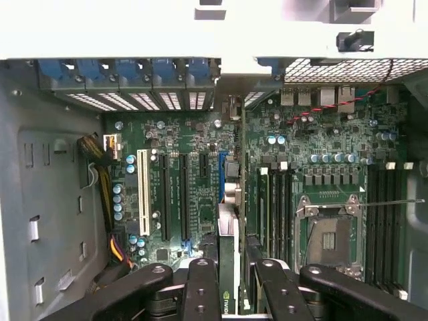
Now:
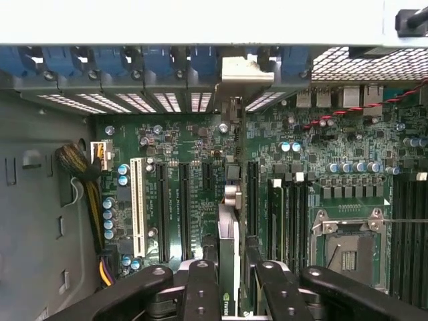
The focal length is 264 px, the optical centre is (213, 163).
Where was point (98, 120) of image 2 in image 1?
[109, 116]
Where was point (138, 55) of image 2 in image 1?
[147, 62]
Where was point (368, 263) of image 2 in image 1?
[346, 243]
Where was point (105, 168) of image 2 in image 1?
[115, 157]
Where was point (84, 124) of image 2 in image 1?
[97, 119]
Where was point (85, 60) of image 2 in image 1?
[107, 67]
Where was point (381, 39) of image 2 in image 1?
[325, 53]
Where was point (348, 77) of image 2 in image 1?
[323, 80]
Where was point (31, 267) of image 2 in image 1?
[60, 233]
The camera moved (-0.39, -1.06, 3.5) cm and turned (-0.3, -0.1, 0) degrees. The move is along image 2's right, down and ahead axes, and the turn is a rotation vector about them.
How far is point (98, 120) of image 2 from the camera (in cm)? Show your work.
In image 1: (109, 116)
Lens distortion: small
With the camera's turn undone = (109, 116) rotated by (0.3, 0.1, 0) degrees = (109, 115)
Shift in x = 109 - 98 = 11 px
Pixels from centre = 109 - 213 = -104 px
Depth = (focal length · move right - pixels from centre · move ahead) / shift = (264 · (-0.39) - (-104) · 3.5) / 11 = (-102.96 - (-364)) / 11 = 261.04 / 11 = 23.7 cm
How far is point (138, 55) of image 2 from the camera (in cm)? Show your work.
In image 1: (147, 62)
Lens distortion: small
With the camera's turn undone = (147, 62) rotated by (0.3, 0.1, 0) degrees = (147, 60)
Shift in x = 147 - 138 = 9 px, too small to triangulate
Estimated depth ≈ 12.0 cm
